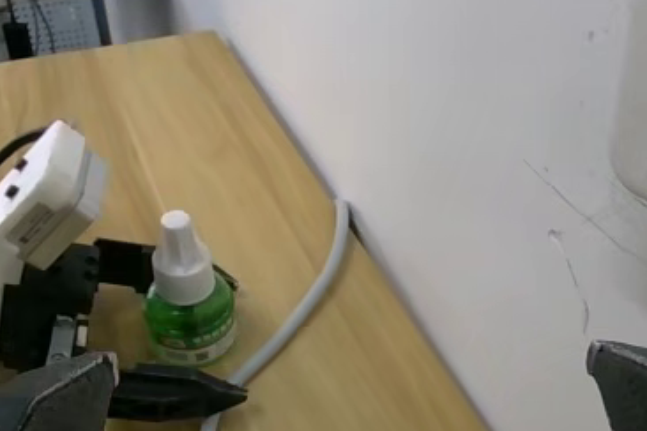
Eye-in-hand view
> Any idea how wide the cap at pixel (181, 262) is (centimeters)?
My estimate is 2.8 centimeters.
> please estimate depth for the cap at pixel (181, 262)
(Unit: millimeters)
Close to 326 millimeters.
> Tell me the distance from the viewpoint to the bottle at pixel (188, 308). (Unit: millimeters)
It's roughly 335 millimeters from the lens.
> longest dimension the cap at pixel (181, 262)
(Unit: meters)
Probably 0.044 meters.
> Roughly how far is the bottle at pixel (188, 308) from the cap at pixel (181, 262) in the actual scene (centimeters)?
I get 2.3 centimeters.
